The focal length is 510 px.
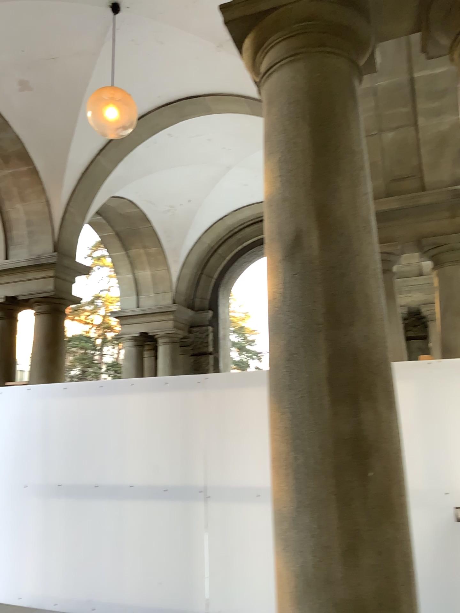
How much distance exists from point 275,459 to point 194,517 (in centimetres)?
327

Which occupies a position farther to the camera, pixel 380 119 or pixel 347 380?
pixel 380 119

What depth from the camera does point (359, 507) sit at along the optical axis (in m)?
1.38

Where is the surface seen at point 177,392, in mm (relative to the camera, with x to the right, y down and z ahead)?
(-482, 865, 4746)

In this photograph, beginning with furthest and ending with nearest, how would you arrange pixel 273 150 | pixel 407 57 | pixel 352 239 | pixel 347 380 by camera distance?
1. pixel 407 57
2. pixel 273 150
3. pixel 352 239
4. pixel 347 380

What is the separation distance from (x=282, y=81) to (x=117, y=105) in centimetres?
263

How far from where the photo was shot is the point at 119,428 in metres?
4.88

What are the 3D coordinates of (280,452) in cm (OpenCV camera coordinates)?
(15, 46, 153)

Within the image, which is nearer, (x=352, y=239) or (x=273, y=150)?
(x=352, y=239)

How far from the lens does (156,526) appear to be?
14.9 feet

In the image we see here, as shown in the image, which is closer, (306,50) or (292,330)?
(292,330)

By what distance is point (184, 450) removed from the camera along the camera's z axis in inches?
182

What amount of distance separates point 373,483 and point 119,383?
3.89 m

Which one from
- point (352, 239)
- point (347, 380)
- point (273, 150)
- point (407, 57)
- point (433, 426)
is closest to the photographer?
point (347, 380)

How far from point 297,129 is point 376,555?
1298 millimetres

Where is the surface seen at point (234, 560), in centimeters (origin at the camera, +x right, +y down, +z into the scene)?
(5, 217, 425)

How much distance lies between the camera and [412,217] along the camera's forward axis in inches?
174

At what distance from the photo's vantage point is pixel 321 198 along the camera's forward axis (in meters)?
1.60

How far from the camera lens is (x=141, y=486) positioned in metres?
4.67

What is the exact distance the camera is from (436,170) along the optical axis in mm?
4410

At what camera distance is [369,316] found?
154 cm

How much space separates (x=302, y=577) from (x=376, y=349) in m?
0.67

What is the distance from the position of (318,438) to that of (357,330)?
0.33 m
